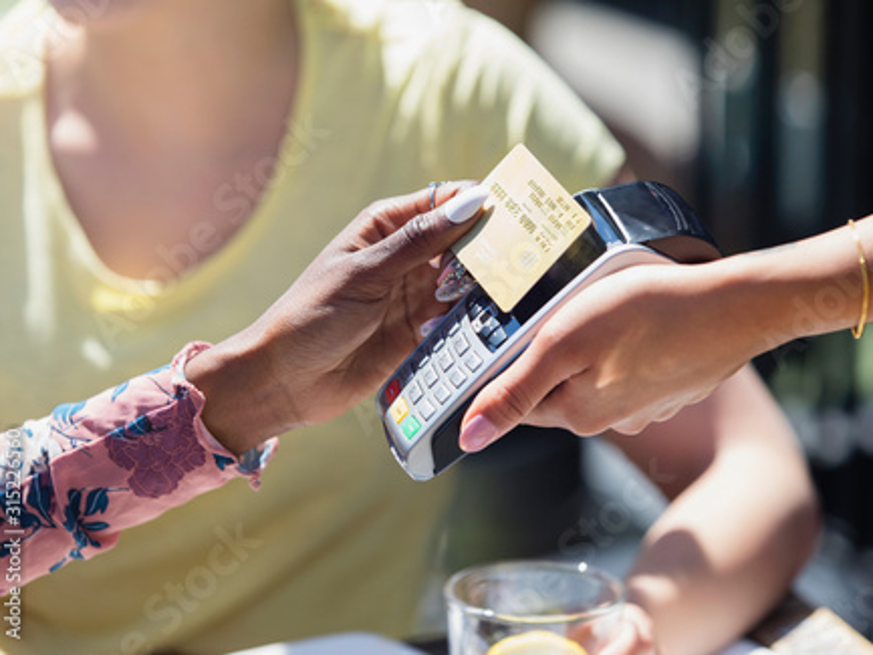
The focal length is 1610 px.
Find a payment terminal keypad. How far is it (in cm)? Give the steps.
Pixel: (446, 363)
Edges: (392, 424), (496, 307)
Span in the image = √((496 - 392)² + (424 - 307)²) = 157 px
True span ≈ 7.7 cm
Depth = focal length · true span / span in the image = 1610 · 7.7 / 157 = 79.0 cm
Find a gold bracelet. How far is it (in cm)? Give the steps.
Pixel: (863, 283)
Edges: (853, 220), (859, 337)
Span in the image = √((859 - 853)² + (337 - 220)²) = 117 px
True span ≈ 5.7 cm
Depth = focal length · true span / span in the image = 1610 · 5.7 / 117 = 78.4 cm
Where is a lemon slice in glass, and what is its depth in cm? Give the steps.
Pixel: (537, 645)
Edges: (492, 645), (587, 653)
Span in the image = √((587 - 492)² + (653 - 645)²) = 95 px
True span ≈ 4.6 cm
Depth = focal length · true span / span in the image = 1610 · 4.6 / 95 = 78.0 cm
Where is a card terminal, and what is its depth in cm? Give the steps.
Pixel: (509, 335)
Edges: (388, 436), (678, 194)
Span in the image = √((678 - 388)² + (436 - 194)²) = 378 px
True span ≈ 18.4 cm
Depth = focal length · true span / span in the image = 1610 · 18.4 / 378 = 78.4 cm
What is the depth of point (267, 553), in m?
1.015
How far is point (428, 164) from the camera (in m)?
1.047
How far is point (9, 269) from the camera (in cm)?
97.4
